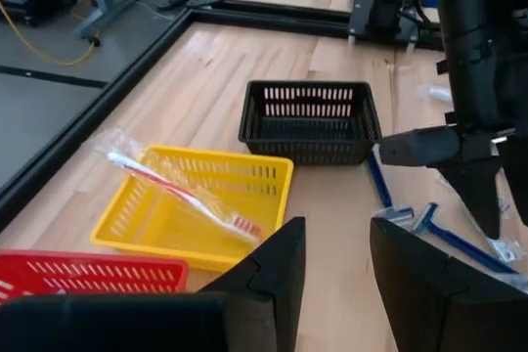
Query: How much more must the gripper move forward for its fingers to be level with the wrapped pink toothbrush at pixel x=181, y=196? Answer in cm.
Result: approximately 18.1cm
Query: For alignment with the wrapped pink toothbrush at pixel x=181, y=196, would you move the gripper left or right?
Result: left
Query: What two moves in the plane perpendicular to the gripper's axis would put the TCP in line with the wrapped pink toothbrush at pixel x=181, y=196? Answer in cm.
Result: 13.4cm left / 6.2cm down
